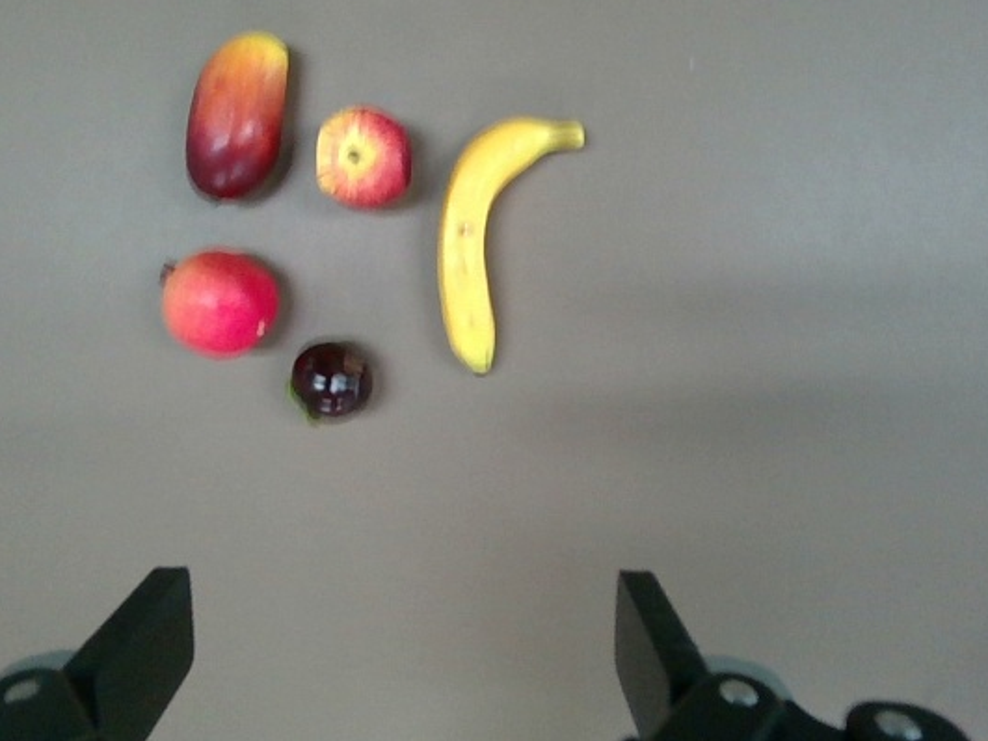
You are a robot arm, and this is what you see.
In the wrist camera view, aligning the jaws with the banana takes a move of 5.6 centimeters to the right and 16.7 centimeters up.
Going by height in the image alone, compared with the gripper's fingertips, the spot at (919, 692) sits lower.
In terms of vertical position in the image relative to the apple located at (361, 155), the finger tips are further down.
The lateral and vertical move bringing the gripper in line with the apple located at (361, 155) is 4.9 centimeters to the left and 15.4 centimeters up.
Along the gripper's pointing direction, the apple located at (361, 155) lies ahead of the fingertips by 33.5 centimeters.
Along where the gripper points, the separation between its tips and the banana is 35.9 centimeters.
